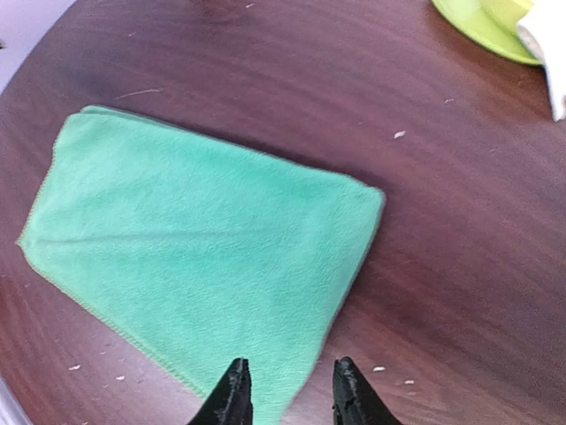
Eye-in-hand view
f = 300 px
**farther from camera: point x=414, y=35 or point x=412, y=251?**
point x=414, y=35

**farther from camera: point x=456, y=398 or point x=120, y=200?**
point x=120, y=200

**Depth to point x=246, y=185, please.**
18 centimeters

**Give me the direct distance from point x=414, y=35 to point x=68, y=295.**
36 centimeters

